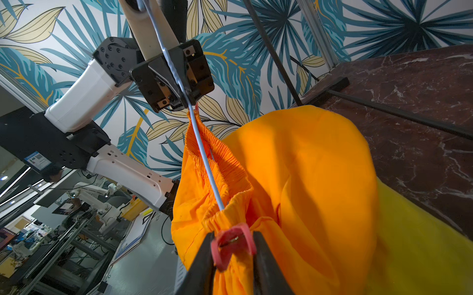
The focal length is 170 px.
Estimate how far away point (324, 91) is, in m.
0.538
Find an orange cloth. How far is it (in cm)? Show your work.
Location: (293, 169)
Endpoints: (181, 178), (377, 212)
Size in pixels = √((377 - 181)² + (212 - 178)²) = 199 px
True size ≈ 25.1 cm
Distance = focal length × true size / size in pixels = 170 × 25.1 / 199 = 21.4 cm
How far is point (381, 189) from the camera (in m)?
0.165
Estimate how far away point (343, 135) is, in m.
0.193
